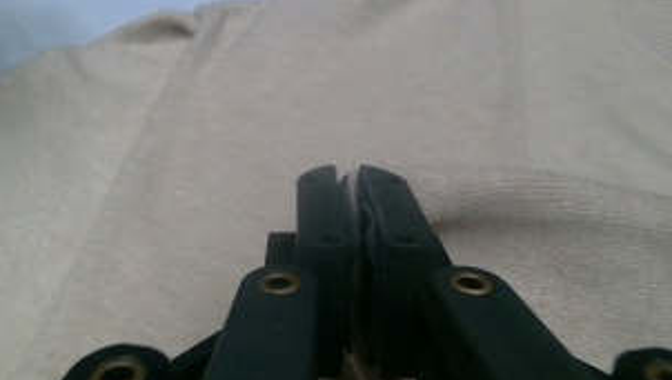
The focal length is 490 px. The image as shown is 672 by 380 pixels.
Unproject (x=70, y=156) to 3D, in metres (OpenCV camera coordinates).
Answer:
(-0.111, -0.014, 0.195)

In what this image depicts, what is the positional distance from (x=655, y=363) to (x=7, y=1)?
0.356 m

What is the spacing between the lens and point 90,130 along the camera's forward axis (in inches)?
8.09

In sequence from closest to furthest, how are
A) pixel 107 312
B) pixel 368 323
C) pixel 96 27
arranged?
pixel 368 323 < pixel 107 312 < pixel 96 27

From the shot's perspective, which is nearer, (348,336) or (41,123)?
(348,336)

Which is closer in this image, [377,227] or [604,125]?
[377,227]

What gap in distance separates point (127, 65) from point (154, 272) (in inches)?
5.06

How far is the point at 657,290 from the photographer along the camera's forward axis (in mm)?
154

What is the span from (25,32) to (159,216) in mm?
173

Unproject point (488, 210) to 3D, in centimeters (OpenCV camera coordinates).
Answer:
(5.0, 0.7, 16.3)

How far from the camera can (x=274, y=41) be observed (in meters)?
0.242

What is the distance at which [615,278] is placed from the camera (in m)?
0.157

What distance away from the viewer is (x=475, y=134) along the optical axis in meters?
0.213

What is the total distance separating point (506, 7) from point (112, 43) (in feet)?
0.725

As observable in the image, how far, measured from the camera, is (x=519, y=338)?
62 mm

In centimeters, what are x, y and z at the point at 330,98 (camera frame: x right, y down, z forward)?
(-0.3, -4.2, 22.3)

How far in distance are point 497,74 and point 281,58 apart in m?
0.107

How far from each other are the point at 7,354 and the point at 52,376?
18 mm

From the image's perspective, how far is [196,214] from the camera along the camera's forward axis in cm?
17.5

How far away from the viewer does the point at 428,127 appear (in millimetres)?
214

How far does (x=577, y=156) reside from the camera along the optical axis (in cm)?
20.9

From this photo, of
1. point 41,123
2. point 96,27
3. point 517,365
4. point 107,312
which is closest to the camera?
point 517,365

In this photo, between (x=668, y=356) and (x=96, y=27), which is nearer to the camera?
(x=668, y=356)
